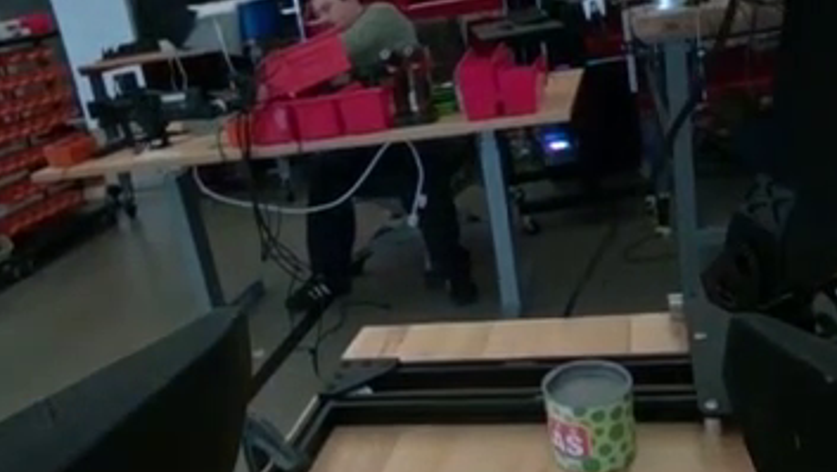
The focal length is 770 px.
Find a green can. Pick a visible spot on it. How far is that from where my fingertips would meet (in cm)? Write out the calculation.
Where the fingertips would meet: pixel (507, 354), depth ~ 11.0 cm
Green can: pixel (589, 418), depth ~ 53.0 cm
Forward = object depth - fingertip depth = 53.0 - 11.0 = 42.0 cm
Right of the fingertips ~ 9.5 cm
Down from the fingertips ~ 11.8 cm
Total distance = sqrt(forward**2 + right**2 + down**2) = sqrt(42.0**2 + 9.5**2 + 11.8**2) = 44.6 cm
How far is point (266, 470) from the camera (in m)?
0.583
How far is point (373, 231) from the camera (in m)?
3.426
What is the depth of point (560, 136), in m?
3.485
